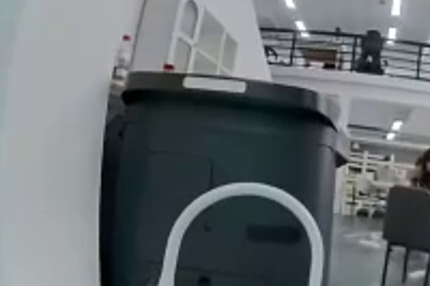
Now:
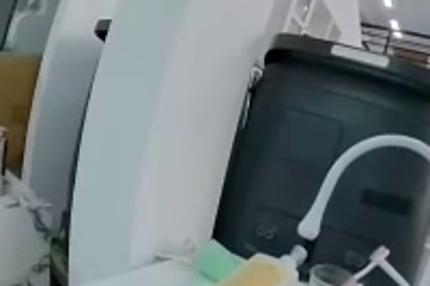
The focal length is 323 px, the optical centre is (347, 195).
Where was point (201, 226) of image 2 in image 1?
out of view
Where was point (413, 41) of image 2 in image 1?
[320, 40]
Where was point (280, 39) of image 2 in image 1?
[133, 79]
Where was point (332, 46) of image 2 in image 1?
[186, 79]
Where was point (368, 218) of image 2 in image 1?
[260, 254]
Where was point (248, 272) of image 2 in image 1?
out of view
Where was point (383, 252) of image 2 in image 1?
out of view
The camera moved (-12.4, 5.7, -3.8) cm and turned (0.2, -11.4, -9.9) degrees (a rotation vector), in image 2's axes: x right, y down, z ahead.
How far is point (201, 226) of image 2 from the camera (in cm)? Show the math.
In image 1: out of view, so can't triangulate
Depth by eye: about 71.2 cm
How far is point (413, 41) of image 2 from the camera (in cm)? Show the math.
In image 1: (320, 40)
Lens distortion: too large to triangulate
Depth by eye: about 582.0 cm
